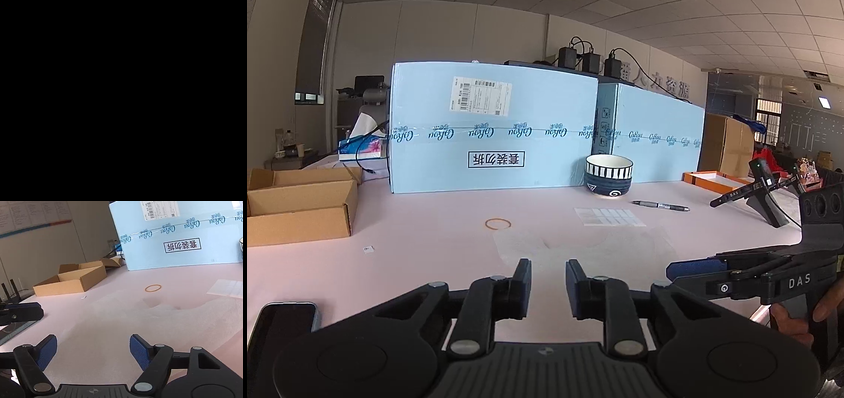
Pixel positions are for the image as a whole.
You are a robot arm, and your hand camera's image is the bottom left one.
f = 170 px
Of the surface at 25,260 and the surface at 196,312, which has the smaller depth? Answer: The surface at 196,312.
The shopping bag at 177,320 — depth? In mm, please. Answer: 269mm.
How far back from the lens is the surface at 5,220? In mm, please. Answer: 1386mm.
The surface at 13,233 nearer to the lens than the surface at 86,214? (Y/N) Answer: Y.
